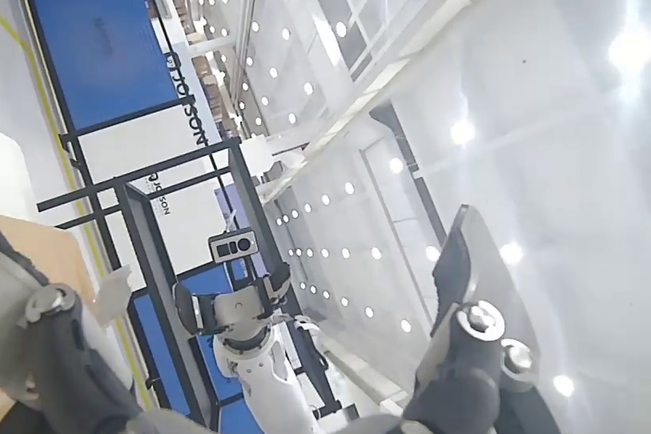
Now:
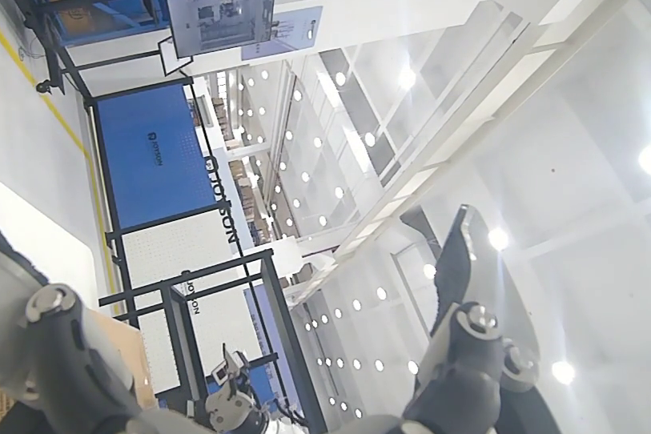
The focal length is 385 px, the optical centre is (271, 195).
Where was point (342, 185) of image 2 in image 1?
[311, 80]
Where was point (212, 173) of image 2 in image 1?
[174, 71]
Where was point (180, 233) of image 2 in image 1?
[142, 131]
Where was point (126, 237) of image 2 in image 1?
[83, 138]
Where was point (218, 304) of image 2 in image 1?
[187, 203]
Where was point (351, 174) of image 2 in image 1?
[320, 69]
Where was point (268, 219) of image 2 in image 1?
[236, 119]
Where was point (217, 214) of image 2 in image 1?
[181, 112]
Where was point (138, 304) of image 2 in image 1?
[103, 204]
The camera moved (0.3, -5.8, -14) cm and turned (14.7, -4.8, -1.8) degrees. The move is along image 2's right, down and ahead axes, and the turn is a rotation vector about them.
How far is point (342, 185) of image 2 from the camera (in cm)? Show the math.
Match in image 1: (311, 80)
Lens distortion: small
Without the rotation = (311, 80) rotated by (-14.7, 4.8, 1.8) degrees = (344, 183)
Parallax in x = 344 - 342 = 2 px, too small to triangulate
Depth by eye: about 668.6 cm
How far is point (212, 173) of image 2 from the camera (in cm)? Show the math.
Match in image 1: (174, 71)
Lens distortion: small
Without the rotation = (174, 71) rotated by (-14.7, 4.8, 1.8) degrees = (214, 173)
Parallax in x = 214 - 212 = 2 px, too small to triangulate
Depth by eye: about 376.7 cm
